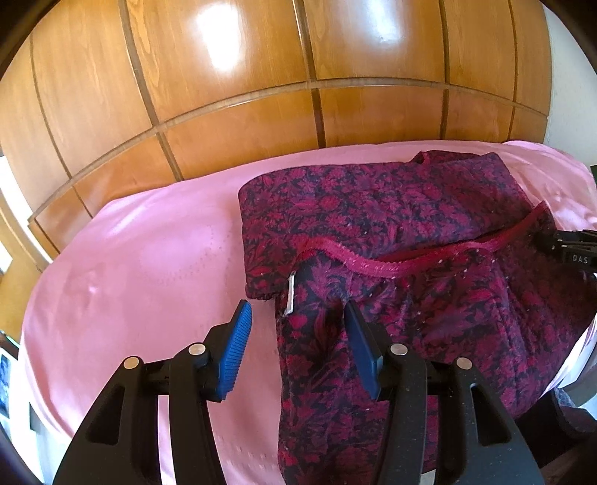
(1) From where the camera stands, is the surface at [273, 131] or the surface at [141, 281] closer?
Solution: surface at [141, 281]
(2) From the camera's point of view, is the surface at [399, 87] or the surface at [137, 102] farther away?
Solution: surface at [399, 87]
(3) distance camera the surface at [156, 300]
Give it in centimetres.
Solution: 24.2
(4) need distance the surface at [273, 131] to the surface at [368, 132]
Give it in centimetres.
Solution: 23.6
(5) Please tell me the depth of the surface at [407, 132] as seen from the camera. Give it in centimetres.
Solution: 51.0
(6) What is the distance between the camera and the surface at [368, 132]? Give it in centimetres.
Solution: 50.5
